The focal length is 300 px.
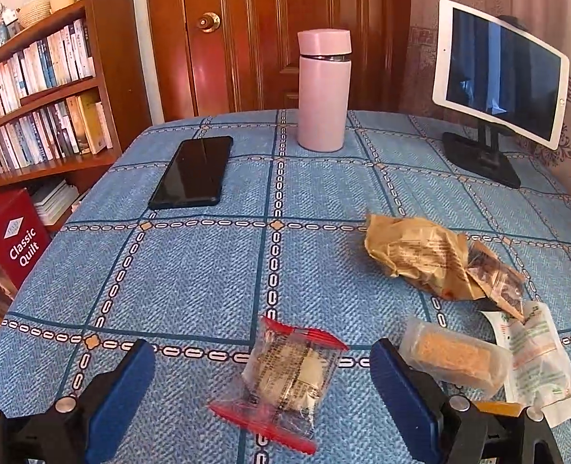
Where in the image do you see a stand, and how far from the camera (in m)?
[483,160], 0.373 m

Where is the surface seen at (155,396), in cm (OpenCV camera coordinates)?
(-7.5, 9.6, 14.3)

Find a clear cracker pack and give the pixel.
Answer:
(452, 357)

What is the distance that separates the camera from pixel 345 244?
0.247 m

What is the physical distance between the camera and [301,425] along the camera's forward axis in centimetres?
12.4

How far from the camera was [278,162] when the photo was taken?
355 millimetres

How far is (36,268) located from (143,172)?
0.181m

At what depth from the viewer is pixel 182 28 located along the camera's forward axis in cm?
75.7

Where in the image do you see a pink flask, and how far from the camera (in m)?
[324,91], 0.332 m

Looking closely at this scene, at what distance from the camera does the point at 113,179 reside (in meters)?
0.338

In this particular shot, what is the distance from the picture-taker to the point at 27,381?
0.131 meters

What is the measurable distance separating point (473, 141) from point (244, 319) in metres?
0.527

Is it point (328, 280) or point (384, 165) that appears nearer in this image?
point (328, 280)

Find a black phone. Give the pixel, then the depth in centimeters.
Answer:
[193,173], 32.4 centimeters

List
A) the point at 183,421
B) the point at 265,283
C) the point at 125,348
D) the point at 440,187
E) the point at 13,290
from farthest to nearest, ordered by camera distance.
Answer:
the point at 13,290 > the point at 440,187 > the point at 265,283 > the point at 125,348 > the point at 183,421

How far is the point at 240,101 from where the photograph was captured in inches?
36.49

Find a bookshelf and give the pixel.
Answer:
(21, 100)

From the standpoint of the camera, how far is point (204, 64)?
844mm

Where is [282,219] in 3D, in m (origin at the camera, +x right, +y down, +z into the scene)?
(-0.003, -0.012, 0.272)

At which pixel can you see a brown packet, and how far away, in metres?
[498,280], 0.189 metres

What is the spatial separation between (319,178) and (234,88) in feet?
2.416

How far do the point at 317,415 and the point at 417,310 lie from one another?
0.105 meters

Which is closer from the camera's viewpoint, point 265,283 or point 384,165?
point 265,283
